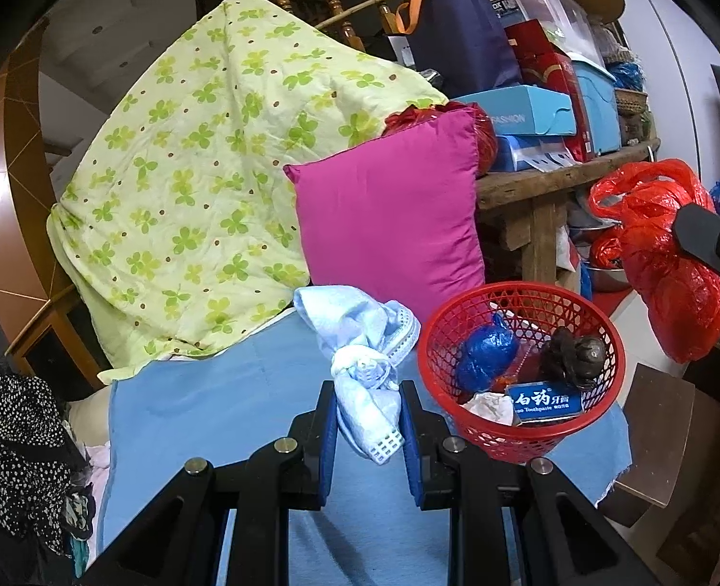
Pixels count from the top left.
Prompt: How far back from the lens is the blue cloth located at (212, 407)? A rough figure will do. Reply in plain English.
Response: The blue cloth located at (212, 407) has a depth from the camera of 55 cm.

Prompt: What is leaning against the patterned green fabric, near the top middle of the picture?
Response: A magenta pillow

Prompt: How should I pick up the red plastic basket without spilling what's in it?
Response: Hold it by the rim on opposite sides and keep it level as you lift.

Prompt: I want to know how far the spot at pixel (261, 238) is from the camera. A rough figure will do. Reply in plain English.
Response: In camera coordinates, the spot at pixel (261, 238) has a depth of 99 cm.

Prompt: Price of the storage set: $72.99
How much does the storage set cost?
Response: $72.99

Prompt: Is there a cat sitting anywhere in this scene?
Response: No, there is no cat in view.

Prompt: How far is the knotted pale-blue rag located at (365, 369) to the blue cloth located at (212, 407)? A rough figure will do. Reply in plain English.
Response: Taking depth into account, the knotted pale-blue rag located at (365, 369) and the blue cloth located at (212, 407) are 59 cm apart.

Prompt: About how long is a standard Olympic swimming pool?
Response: 50 metres

